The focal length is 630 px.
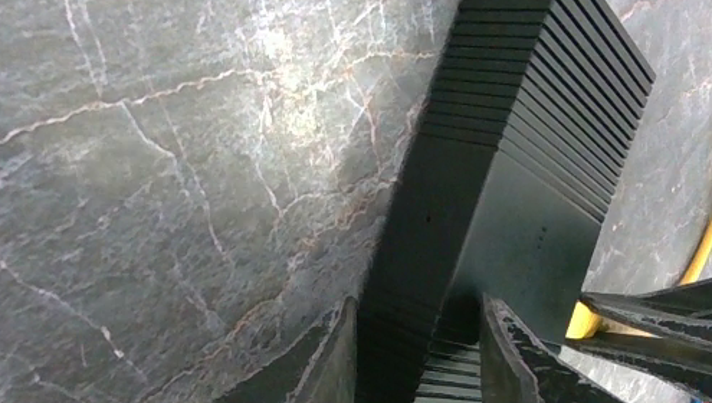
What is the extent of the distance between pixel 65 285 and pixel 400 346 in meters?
0.070

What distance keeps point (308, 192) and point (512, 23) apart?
62 mm

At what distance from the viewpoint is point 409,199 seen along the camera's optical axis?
0.496 feet

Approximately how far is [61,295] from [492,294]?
94 mm

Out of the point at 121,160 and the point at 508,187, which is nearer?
the point at 121,160

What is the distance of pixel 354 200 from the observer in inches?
5.86

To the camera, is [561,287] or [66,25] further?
[561,287]

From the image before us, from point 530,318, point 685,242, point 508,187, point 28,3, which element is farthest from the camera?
point 685,242

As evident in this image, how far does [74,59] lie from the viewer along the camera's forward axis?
0.104 meters

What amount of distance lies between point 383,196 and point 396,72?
0.030m

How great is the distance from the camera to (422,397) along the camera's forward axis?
0.140 meters

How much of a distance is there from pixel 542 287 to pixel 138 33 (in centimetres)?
11.8

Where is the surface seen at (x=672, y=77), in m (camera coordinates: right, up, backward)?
(0.138, 0.054, -0.260)

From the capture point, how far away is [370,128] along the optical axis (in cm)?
14.8

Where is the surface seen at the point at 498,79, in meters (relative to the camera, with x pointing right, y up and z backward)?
(0.034, 0.028, -0.144)

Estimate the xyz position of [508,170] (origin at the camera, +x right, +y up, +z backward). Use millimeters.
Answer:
(36, 7, -145)

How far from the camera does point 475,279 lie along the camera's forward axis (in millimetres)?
145

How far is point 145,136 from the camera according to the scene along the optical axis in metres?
0.113

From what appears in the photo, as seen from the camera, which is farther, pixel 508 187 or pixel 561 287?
pixel 561 287

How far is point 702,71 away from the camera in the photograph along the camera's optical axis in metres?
0.283

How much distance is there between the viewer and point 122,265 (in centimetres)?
11.5

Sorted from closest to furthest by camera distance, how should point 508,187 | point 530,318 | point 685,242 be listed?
point 508,187 < point 530,318 < point 685,242
